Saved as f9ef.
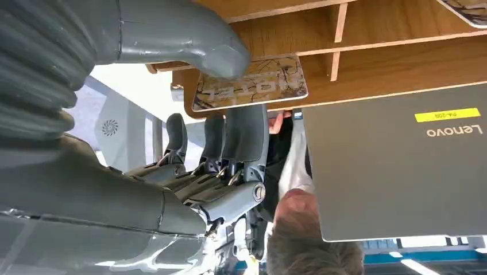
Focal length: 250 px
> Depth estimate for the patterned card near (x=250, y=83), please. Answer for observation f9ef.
around 12.7cm
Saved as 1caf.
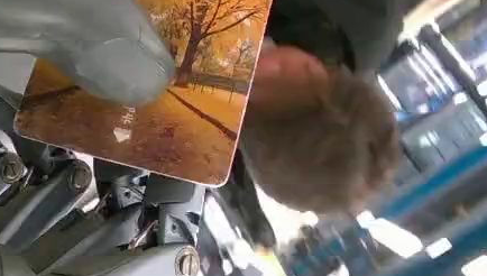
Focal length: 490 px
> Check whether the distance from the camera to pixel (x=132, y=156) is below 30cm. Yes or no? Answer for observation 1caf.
yes
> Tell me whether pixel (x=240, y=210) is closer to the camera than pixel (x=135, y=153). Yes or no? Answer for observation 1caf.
no
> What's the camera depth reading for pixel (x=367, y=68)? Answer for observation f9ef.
around 15.2cm
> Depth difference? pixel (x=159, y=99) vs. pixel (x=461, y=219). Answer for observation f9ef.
around 20.7cm
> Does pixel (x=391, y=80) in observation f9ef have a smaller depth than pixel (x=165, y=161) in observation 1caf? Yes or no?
no
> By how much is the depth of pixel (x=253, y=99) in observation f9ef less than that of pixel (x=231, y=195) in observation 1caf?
203.9cm
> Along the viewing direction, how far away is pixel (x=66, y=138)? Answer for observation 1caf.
around 11.8cm
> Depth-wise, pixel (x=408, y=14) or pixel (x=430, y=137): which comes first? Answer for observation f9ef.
pixel (x=408, y=14)
